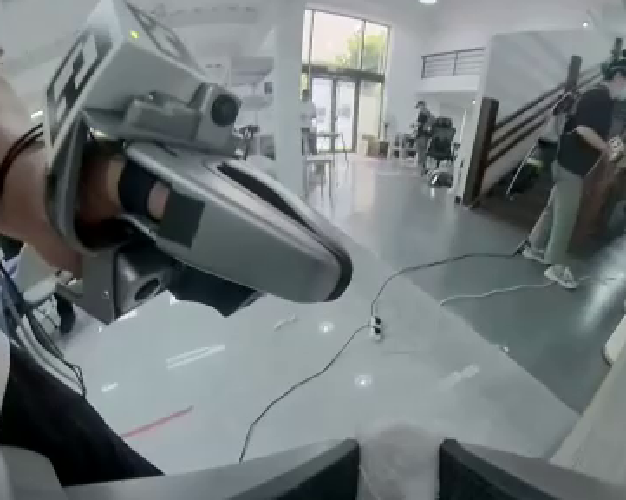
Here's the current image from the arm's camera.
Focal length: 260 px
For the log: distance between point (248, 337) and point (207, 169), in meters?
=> 1.534 meters
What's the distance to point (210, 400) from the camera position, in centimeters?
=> 116.3 centimeters
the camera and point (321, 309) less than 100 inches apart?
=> Yep
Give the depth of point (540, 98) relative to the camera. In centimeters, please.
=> 264.3 centimeters
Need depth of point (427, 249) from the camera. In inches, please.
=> 69.8 inches
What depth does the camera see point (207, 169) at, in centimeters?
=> 12.2 centimeters
